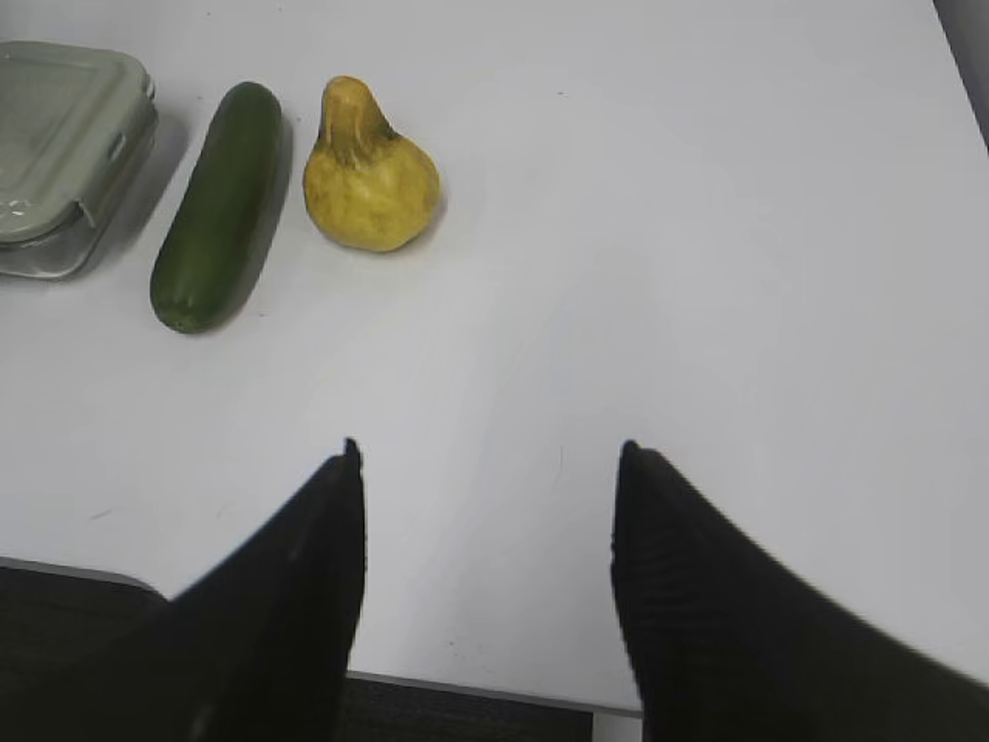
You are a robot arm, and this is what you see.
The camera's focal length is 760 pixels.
The forward distance from the fingertips along the gripper's axis to the pear is 0.29 metres.
To be in line with the pear, the fingertips should slide 0.06 metres left.
